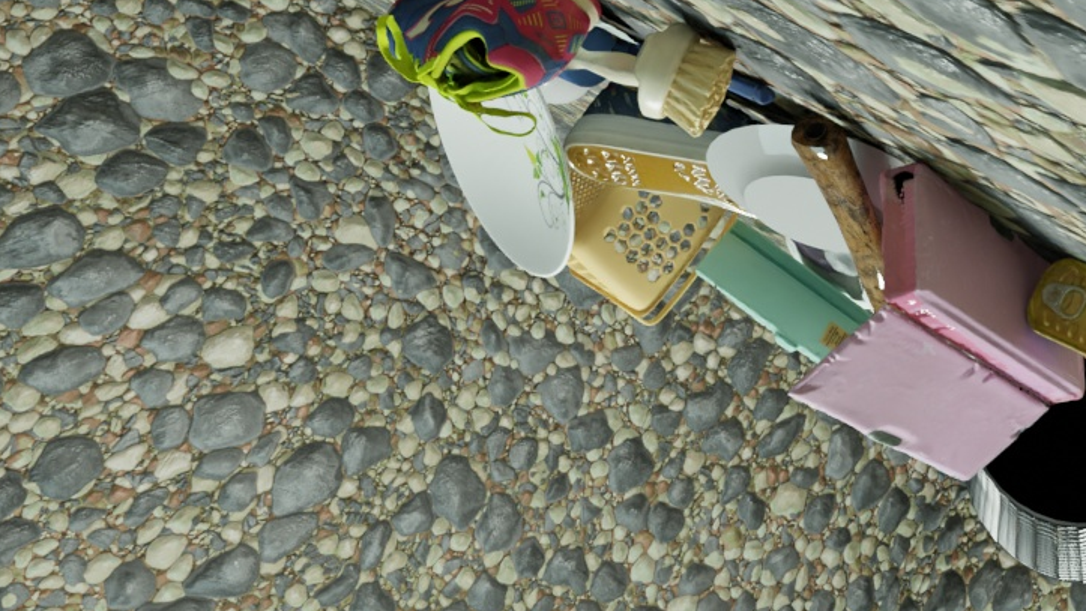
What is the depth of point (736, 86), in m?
0.934
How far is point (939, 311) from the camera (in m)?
0.848
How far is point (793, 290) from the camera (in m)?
1.112
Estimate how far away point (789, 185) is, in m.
0.934
